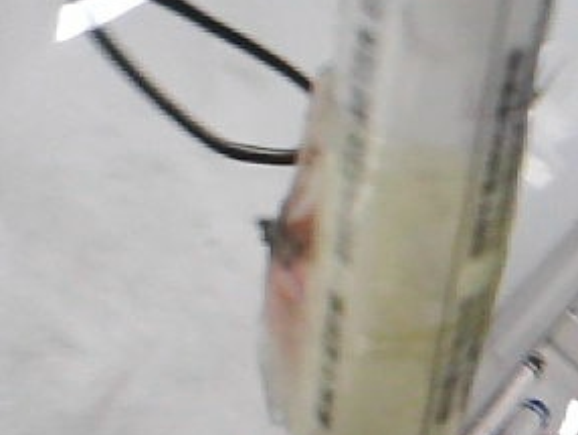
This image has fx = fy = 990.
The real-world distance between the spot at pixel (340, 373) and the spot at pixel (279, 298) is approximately 2.6 cm.
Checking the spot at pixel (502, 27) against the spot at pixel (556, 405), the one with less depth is the spot at pixel (502, 27).
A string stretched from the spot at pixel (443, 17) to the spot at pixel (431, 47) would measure 0.2 cm.
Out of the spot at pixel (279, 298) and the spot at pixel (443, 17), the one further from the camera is the spot at pixel (279, 298).
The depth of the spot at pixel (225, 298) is 21.9 cm.
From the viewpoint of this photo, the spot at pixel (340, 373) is 8.1 cm away.
